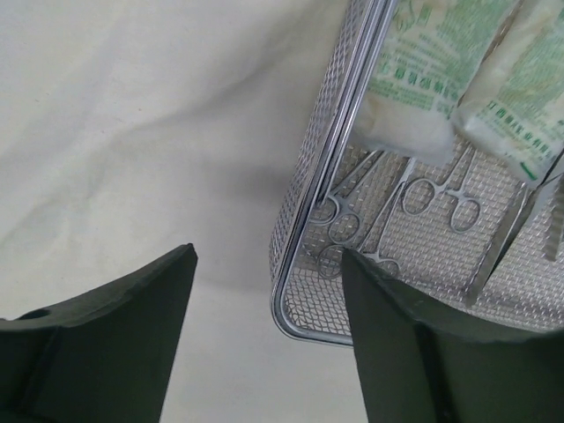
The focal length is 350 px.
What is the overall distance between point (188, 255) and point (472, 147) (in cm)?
21.1

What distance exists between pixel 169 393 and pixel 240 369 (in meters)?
0.059

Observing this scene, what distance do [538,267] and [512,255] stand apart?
0.103 ft

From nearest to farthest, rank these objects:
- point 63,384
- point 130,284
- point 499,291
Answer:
1. point 63,384
2. point 130,284
3. point 499,291

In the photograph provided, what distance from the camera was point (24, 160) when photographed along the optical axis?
20.2cm

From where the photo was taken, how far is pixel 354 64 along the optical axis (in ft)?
0.500

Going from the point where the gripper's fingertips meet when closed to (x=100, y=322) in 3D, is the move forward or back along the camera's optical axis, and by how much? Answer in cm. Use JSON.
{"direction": "back", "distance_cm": 7.6}

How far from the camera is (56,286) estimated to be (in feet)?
0.758

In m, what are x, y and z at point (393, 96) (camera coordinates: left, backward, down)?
(-0.072, -0.218, -0.074)

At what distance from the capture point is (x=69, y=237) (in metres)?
0.221

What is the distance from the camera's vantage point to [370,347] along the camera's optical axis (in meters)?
0.102

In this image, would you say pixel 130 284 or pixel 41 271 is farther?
pixel 41 271

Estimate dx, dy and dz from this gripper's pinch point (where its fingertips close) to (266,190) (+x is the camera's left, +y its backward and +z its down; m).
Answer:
(0.003, -0.081, -0.033)

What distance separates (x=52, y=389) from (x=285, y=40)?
0.199 meters

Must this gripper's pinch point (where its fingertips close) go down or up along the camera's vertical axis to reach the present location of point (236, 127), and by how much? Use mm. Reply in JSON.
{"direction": "up", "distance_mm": 71}

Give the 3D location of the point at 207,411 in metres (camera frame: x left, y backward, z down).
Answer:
(0.061, -0.286, 0.165)

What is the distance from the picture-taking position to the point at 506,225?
0.268m

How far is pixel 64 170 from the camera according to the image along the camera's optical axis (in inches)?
8.17

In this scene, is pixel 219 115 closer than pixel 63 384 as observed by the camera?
No

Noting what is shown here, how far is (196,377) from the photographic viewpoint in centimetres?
27.3

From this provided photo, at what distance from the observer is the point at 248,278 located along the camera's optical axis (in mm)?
250

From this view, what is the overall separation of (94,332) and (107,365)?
1.1 centimetres

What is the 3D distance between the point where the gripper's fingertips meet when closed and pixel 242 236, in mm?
92

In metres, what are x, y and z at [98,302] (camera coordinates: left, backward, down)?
(0.045, -0.084, 0.022)

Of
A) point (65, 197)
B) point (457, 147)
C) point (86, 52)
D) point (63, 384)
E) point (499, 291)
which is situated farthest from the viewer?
point (499, 291)

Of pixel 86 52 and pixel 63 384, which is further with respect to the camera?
pixel 86 52

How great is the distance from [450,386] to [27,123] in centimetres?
23.7
